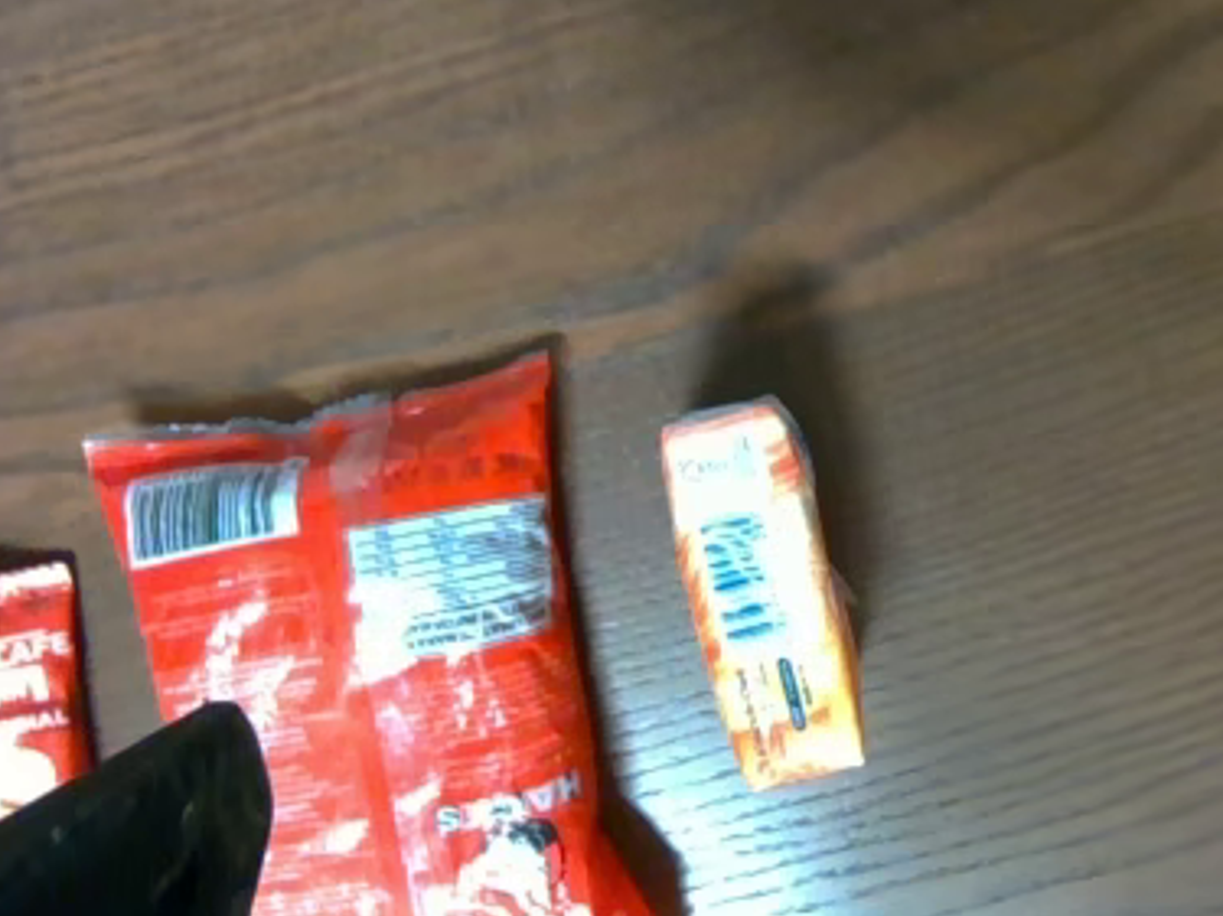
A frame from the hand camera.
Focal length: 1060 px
the white barcode label at column 203, row 510 depth estimate ... 235mm
the red pouch at column 347, row 578 distance from viewpoint ... 232mm
longest side of the white barcode label at column 203, row 510 ... 39mm
